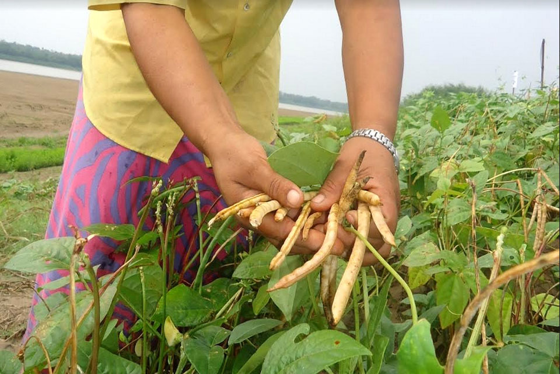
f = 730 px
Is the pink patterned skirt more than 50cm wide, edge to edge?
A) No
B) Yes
A)
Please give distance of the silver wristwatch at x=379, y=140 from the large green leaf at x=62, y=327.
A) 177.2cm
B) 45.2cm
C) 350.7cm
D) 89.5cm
B)
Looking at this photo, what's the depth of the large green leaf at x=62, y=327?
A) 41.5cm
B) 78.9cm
B)
